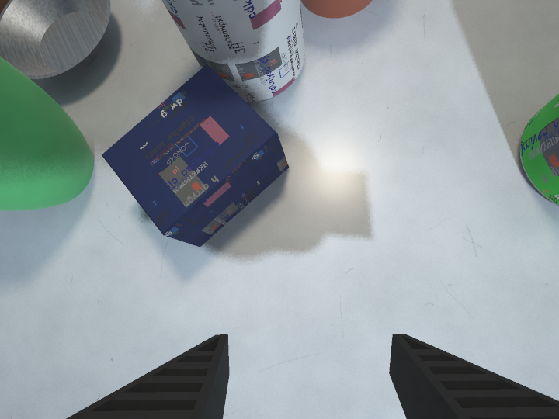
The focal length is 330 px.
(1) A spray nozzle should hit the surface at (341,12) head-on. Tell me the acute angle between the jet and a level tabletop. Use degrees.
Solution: 5°
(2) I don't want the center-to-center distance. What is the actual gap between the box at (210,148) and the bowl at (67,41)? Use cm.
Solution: 8.3 centimetres
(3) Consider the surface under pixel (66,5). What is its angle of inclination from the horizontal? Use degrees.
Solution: 47°
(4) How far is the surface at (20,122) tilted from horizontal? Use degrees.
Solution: 88°
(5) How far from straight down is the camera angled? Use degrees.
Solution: 16°
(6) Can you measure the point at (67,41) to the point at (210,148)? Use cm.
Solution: 17.2 centimetres
